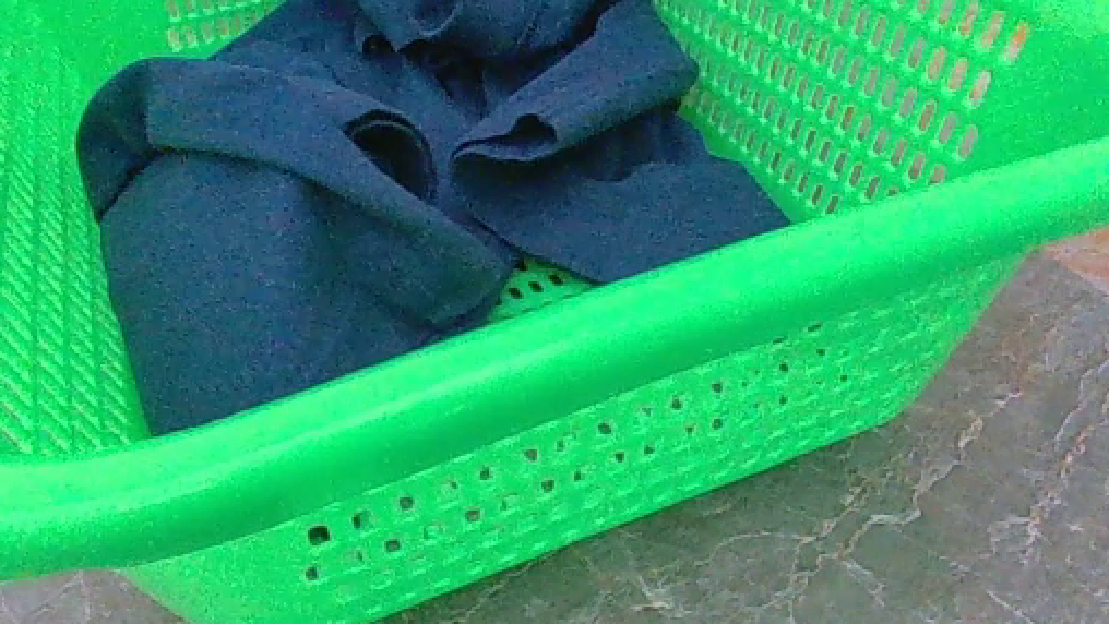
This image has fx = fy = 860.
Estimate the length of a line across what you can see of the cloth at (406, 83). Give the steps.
True span: about 19.6 cm
Edges: (88, 192), (650, 0)
Apparent span = sqrt((650 - 88)^2 + (192 - 0)^2) = 594 px
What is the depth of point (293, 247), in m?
0.200
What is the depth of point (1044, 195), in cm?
11.2
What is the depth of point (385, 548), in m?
0.149
